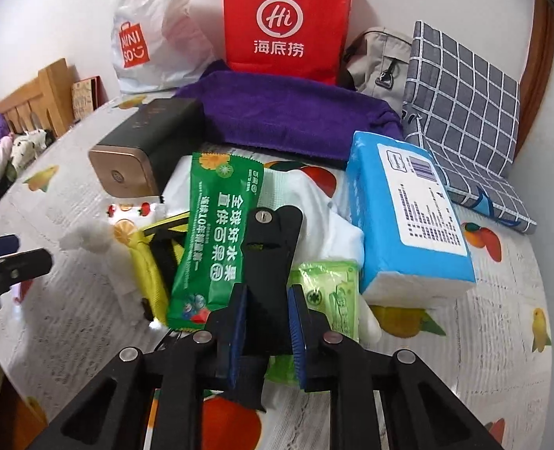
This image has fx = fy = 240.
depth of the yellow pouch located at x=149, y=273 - 132 millimeters
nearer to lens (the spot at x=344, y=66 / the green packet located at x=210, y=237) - the green packet located at x=210, y=237
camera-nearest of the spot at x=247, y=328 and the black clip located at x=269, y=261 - the spot at x=247, y=328
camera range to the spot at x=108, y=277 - 164 millimeters
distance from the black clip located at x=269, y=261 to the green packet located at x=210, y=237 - 44 millimeters
